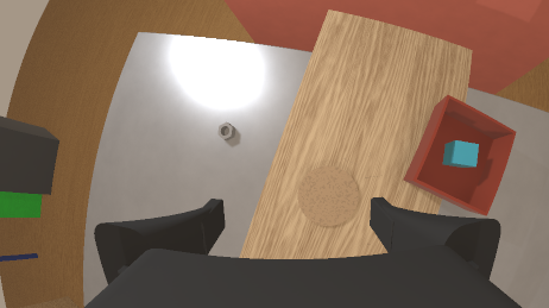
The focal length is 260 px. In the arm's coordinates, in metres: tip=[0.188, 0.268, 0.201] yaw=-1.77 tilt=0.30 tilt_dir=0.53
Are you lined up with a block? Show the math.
Block: at (460, 154)
Spot straight below the gripper: (331, 190)
Offset right in the picture ≈ 0.184 m
Offset up in the picture ≈ 0.040 m
Picture right, in the arm's axes = (cos(yaw), sin(yaw)) = (cos(-1.77), sin(-1.77)) = (-0.198, -0.980)
Picture up, in the arm's axes = (-sin(yaw), cos(yaw)) = (0.980, -0.198)
Move = offset right × picture right + offset up × picture up = 0.184 × (-0.198, -0.980) + 0.040 × (0.980, -0.198) = (0.003, -0.188) m
New position = tip + move = (0.188, 0.268) + (0.003, -0.188) = (0.191, 0.080) m
Distance to move = √(0.003² + (-0.188)²) = 0.188 m
Lined up (within 0.02 m)? 0.188 ≥ 0.02, so no
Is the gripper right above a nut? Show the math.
Nut: at (222, 131)
Spot straight below the gripper: (331, 190)
Offset right in the picture ≈ -0.179 m
Offset up in the picture ≈ 0.097 m
Picture right, in the arm's axes = (cos(yaw), sin(yaw)) = (cos(-1.77), sin(-1.77)) = (-0.198, -0.980)
Picture up, in the arm's axes = (-sin(yaw), cos(yaw)) = (0.980, -0.198)
Move = offset right × picture right + offset up × picture up = -0.179 × (-0.198, -0.980) + 0.097 × (0.980, -0.198) = (0.131, 0.156) m
New position = tip + move = (0.188, 0.268) + (0.131, 0.156) = (0.319, 0.424) m
Distance to move = √(0.131² + 0.156²) = 0.204 m
Lined up (within 0.02 m)? 0.204 ≥ 0.02, so no
